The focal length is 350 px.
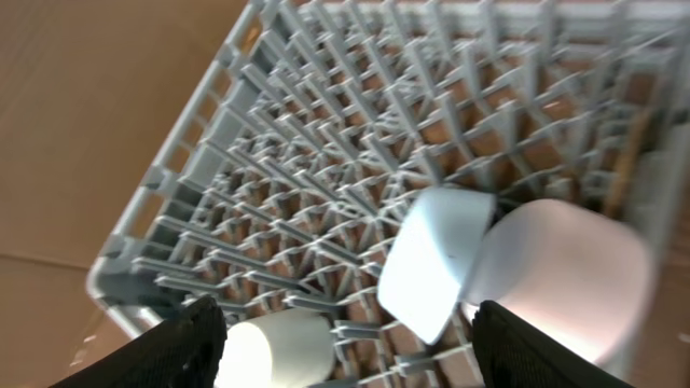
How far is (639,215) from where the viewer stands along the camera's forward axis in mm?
222

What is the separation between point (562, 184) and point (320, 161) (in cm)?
25.5

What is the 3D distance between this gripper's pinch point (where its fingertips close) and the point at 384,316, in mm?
264

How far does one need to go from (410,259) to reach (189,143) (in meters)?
0.364

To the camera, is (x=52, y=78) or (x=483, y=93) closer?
(x=483, y=93)

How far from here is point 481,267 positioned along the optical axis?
0.244m

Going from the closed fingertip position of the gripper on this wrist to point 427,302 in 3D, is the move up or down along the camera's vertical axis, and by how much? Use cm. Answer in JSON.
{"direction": "down", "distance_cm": 3.4}

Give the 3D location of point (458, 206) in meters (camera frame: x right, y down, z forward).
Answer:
(0.073, 0.008, 0.229)

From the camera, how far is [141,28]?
0.471 m

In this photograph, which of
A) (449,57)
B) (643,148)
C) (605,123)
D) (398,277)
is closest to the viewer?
(398,277)

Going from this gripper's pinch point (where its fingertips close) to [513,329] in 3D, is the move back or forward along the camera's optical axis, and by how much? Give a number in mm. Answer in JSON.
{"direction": "back", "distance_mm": 20}

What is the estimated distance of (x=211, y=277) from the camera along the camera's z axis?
0.438 meters

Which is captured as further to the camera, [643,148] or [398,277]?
[643,148]

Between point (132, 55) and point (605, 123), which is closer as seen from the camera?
point (605, 123)

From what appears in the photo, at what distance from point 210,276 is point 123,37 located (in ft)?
1.098

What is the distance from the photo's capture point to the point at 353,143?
1.391ft

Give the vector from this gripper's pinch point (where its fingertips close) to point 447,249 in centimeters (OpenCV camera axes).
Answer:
(6.2, 0.0, 11.8)

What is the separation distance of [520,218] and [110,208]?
1.749 feet

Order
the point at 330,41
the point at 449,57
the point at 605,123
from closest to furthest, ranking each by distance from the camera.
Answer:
the point at 605,123
the point at 449,57
the point at 330,41

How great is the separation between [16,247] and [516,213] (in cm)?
56.3

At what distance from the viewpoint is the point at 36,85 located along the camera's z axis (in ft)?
1.316

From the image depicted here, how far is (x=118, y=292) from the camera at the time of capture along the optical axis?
408mm

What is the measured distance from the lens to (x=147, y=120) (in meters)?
0.511

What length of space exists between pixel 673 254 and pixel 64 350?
73.2 cm

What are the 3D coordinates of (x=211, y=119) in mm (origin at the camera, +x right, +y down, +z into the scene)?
(-187, -104, 480)

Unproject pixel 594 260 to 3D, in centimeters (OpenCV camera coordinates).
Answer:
(13.3, 3.6, 18.7)

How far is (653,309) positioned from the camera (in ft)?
0.862
